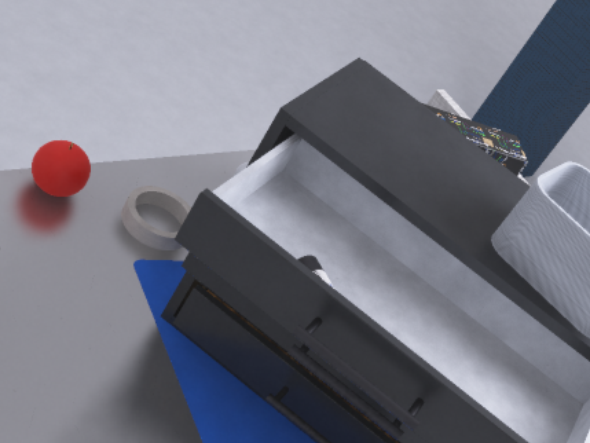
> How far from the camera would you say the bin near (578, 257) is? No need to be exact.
about 1.1 metres
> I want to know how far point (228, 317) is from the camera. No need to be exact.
about 1.3 metres
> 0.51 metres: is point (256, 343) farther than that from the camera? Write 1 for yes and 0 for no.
1
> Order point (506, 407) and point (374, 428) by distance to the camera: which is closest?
point (506, 407)
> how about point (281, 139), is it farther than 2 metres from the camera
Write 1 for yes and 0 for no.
0
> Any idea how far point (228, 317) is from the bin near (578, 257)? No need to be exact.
about 0.4 metres
